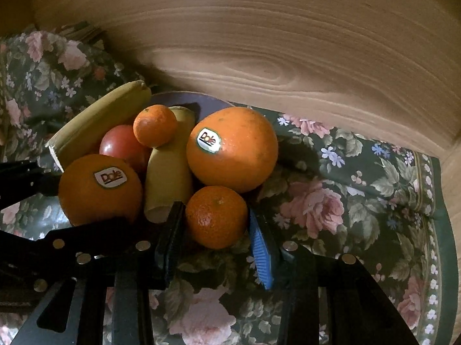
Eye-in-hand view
the mandarin grasp width (meters) = 0.04
the floral cloth at pixel x=332, y=205–the mandarin at pixel x=216, y=217 distance (meters) = 0.11
farther item, the mandarin vs the floral cloth = floral cloth
